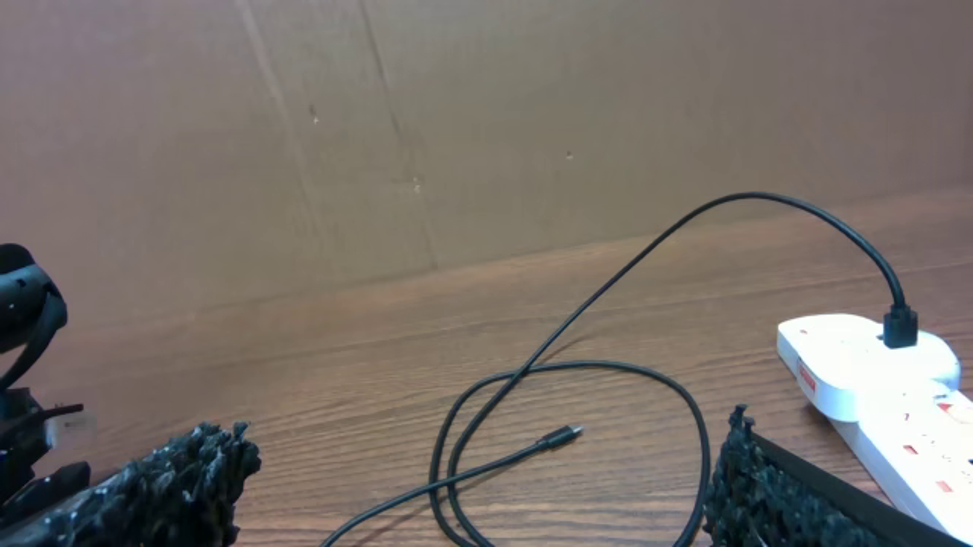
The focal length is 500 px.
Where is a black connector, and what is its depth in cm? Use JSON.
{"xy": [900, 336], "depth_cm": 26.0}
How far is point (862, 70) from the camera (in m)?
0.509
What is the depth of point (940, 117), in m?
0.518
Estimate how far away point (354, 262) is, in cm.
67.6
